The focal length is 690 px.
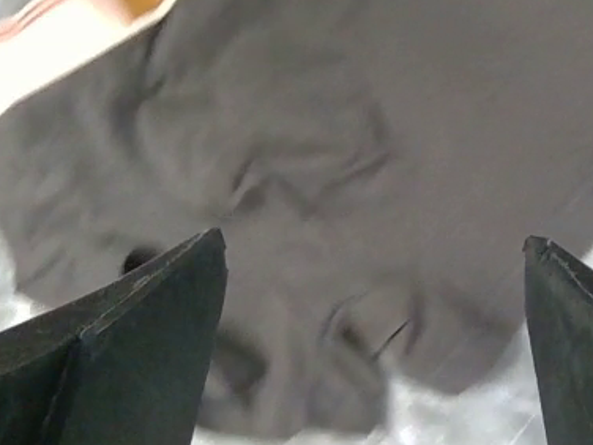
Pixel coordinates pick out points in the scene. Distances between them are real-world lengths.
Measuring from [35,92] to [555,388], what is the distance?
294 millimetres

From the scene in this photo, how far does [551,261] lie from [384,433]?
194mm

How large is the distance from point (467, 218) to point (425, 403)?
0.081 metres

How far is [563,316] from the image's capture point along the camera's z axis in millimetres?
108

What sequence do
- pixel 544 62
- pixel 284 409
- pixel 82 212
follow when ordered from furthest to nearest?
pixel 82 212 → pixel 284 409 → pixel 544 62

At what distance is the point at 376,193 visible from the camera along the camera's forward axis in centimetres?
27.7

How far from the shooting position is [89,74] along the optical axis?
0.324 m

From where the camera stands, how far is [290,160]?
292 millimetres

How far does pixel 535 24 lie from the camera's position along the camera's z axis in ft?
0.768

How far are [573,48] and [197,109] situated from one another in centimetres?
16.2

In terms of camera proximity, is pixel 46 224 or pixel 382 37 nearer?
pixel 382 37

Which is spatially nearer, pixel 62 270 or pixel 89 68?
pixel 89 68

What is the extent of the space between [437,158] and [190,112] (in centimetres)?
11.5

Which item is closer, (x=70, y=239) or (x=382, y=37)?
(x=382, y=37)

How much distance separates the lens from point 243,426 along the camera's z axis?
0.332 meters

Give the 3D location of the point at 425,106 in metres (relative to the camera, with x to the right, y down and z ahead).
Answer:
(0.050, -0.045, 0.260)

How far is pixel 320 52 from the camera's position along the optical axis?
276 millimetres

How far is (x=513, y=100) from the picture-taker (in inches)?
9.58

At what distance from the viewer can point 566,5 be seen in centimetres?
22.8

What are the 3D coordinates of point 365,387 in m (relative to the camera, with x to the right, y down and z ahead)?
(0.030, 0.070, 0.297)

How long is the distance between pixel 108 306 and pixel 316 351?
20.5cm

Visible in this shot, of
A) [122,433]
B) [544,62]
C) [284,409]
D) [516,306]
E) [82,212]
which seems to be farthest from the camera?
[82,212]

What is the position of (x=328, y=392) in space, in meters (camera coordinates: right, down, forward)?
(0.015, 0.073, 0.306)
